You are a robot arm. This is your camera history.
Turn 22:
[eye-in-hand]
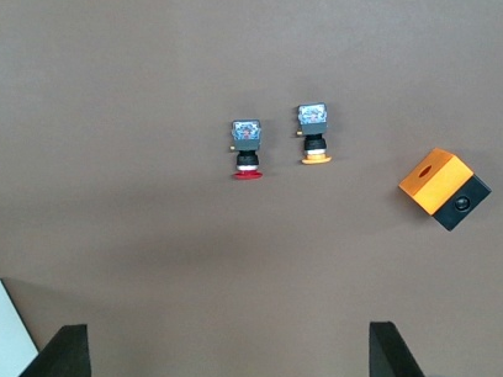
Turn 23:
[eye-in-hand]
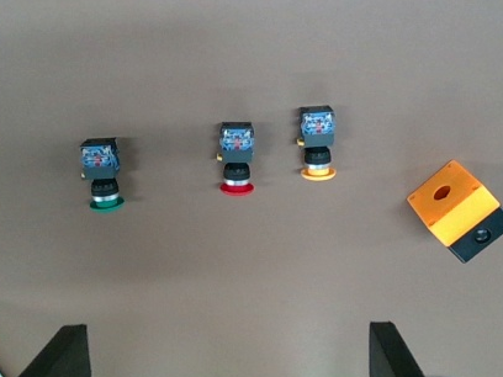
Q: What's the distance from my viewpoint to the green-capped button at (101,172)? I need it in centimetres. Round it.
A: 51 centimetres.
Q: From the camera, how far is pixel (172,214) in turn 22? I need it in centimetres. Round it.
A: 68 centimetres.
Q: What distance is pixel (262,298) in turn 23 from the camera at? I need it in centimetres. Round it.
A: 62 centimetres.
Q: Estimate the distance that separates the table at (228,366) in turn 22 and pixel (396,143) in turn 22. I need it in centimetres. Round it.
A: 40 centimetres.
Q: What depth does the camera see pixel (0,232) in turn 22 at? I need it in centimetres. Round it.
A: 70 centimetres.
